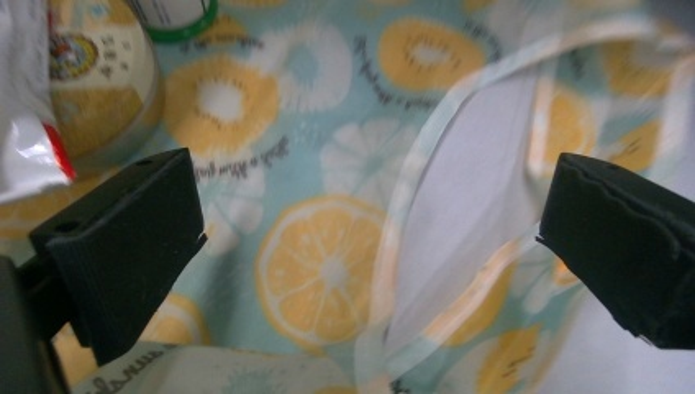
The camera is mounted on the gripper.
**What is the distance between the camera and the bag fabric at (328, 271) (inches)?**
4.8 in

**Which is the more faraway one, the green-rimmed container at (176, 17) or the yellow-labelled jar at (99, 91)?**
the green-rimmed container

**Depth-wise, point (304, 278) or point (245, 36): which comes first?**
point (304, 278)

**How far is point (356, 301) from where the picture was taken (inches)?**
4.7 in

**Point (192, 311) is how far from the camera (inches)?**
4.4 in

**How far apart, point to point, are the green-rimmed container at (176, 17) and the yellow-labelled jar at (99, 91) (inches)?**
2.0 in

